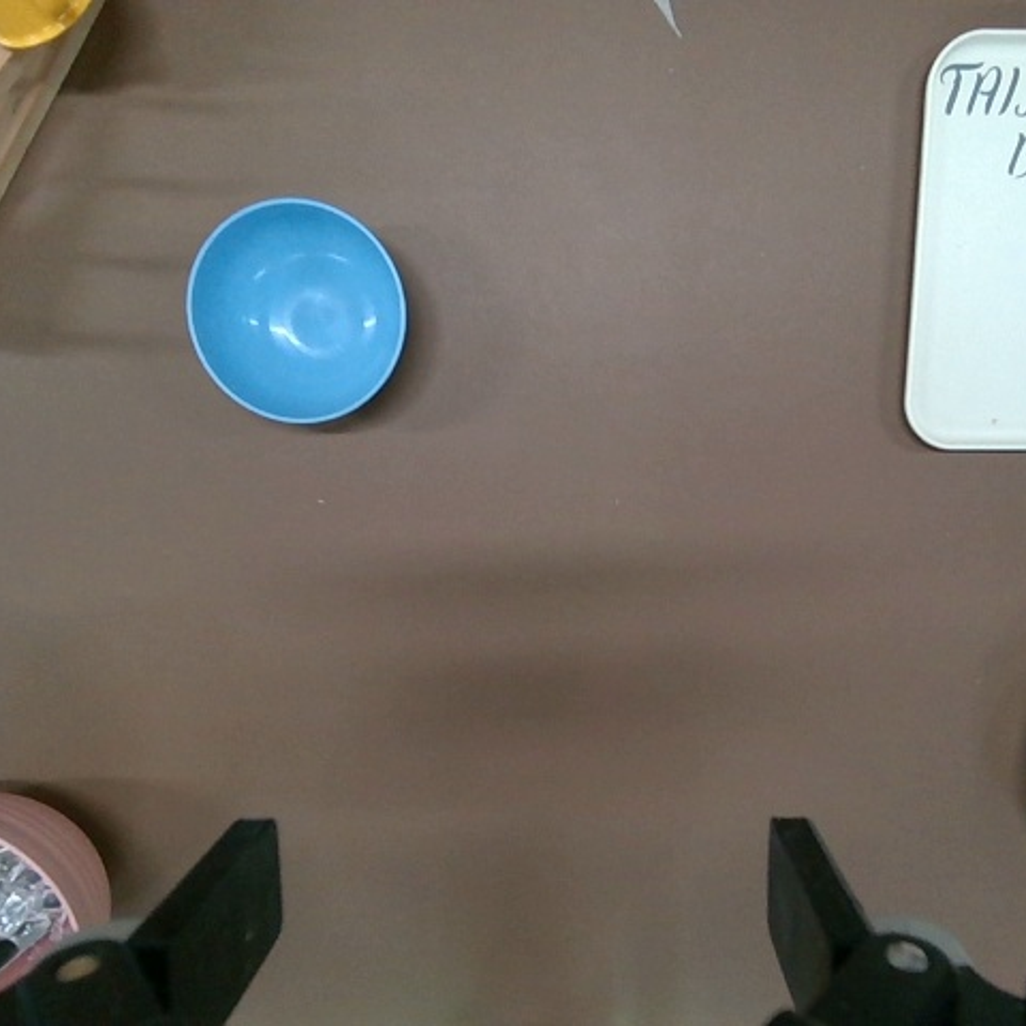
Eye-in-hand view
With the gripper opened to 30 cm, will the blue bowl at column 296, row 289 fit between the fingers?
yes
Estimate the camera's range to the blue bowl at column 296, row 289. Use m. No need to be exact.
Looks like 0.54 m.
